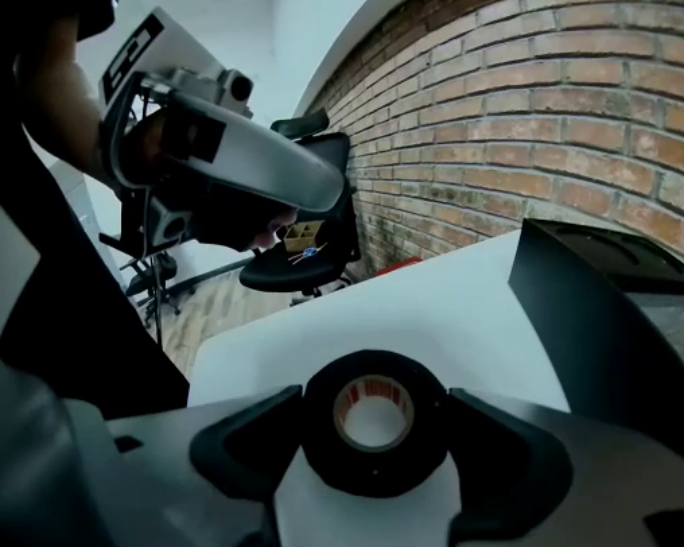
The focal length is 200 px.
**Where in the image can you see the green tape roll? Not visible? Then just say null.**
null

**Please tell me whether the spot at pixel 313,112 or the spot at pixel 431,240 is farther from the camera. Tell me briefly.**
It would be the spot at pixel 313,112.

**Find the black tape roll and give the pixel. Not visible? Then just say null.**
374,425

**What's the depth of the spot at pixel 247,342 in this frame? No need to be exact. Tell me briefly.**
Depth: 19 centimetres.

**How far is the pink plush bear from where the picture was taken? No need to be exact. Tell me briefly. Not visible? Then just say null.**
null

